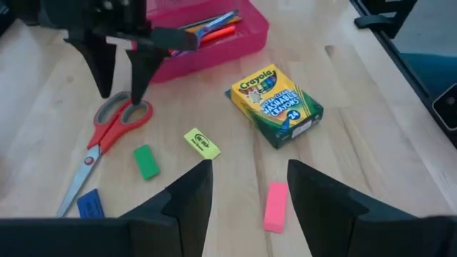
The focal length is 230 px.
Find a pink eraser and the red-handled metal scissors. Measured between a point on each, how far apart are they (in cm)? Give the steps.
Pink eraser: pixel (276, 199), depth ≈ 23.9 cm
Red-handled metal scissors: pixel (111, 128), depth ≈ 30.6 cm
Offset in the image plane ≈ 21.8 cm
Depth offset = 30.6 − 23.9 = 6.7 cm
Straight-line distance = √(offset in the image plane² + depth offset²) = √(21.8² + 6.7²) = 22.8 cm
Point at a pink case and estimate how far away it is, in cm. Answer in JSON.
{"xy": [172, 13], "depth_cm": 41.4}
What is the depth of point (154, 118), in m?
0.32
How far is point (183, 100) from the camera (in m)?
0.34
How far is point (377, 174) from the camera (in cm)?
25.1
